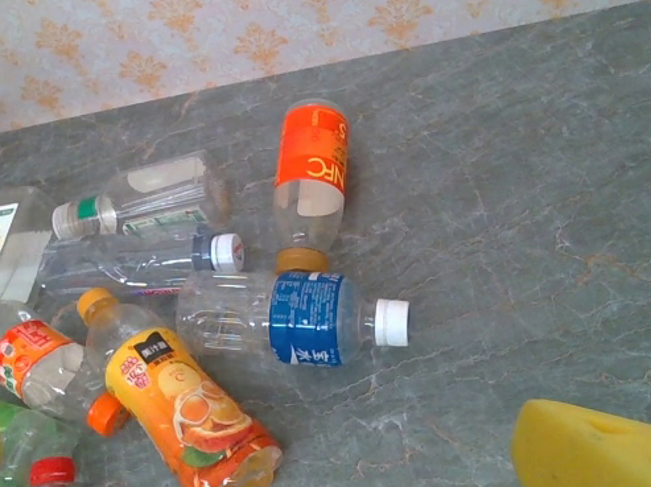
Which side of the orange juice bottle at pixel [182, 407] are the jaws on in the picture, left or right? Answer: right
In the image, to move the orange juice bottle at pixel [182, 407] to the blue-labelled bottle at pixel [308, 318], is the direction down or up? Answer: up
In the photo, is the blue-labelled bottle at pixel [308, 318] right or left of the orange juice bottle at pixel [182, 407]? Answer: right
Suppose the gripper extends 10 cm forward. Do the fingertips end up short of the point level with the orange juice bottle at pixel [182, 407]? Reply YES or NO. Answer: YES
